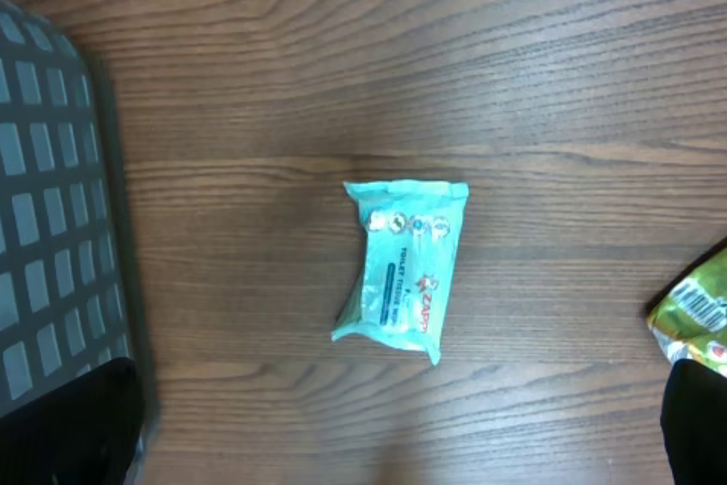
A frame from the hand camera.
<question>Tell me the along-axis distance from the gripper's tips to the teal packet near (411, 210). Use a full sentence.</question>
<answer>Looking down the gripper's axis, the fingertips are behind the teal packet near (411, 210) by 9.4 in.</answer>
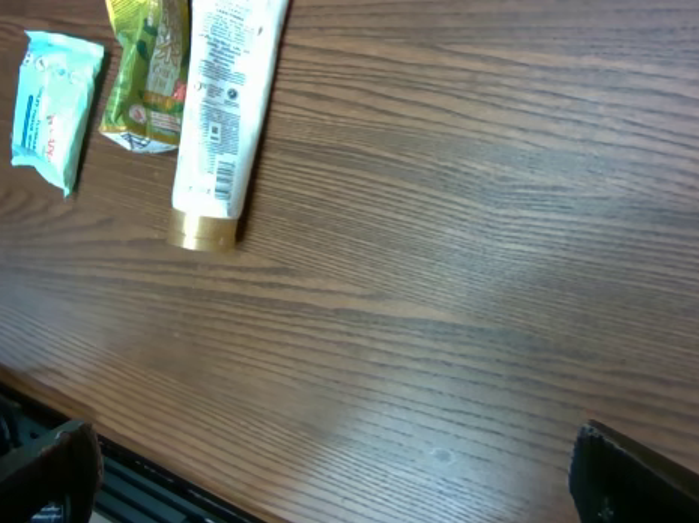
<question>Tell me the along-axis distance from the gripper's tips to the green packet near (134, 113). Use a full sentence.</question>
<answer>Looking down the gripper's axis, the fingertips are behind the green packet near (134, 113) by 11.4 in.</answer>
